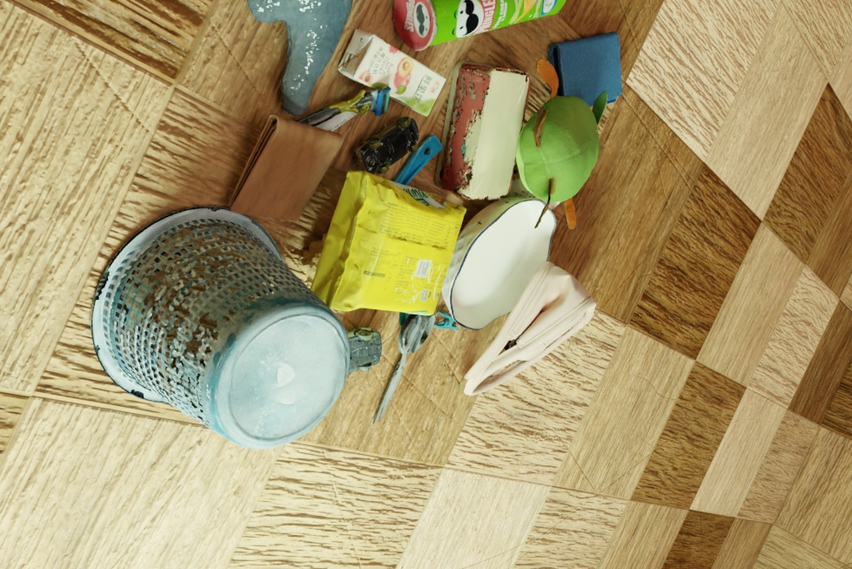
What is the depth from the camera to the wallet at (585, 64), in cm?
115.1
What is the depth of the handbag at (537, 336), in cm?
118.1
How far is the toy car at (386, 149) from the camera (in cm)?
95.2
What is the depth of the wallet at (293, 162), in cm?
86.0
